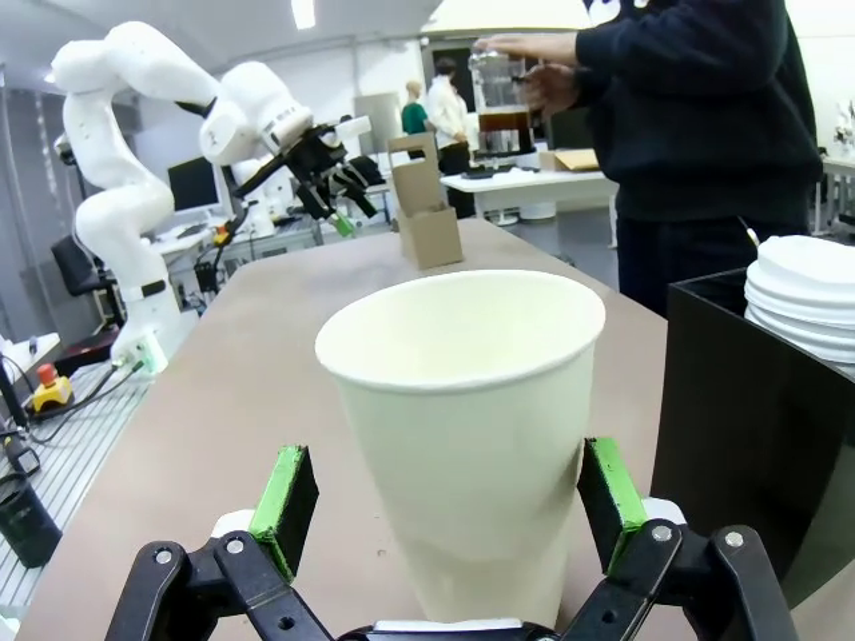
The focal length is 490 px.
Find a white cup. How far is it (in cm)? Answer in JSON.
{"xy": [468, 402], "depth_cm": 10.9}
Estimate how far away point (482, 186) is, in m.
1.853
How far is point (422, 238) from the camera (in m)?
0.801
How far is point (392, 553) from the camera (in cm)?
26.2
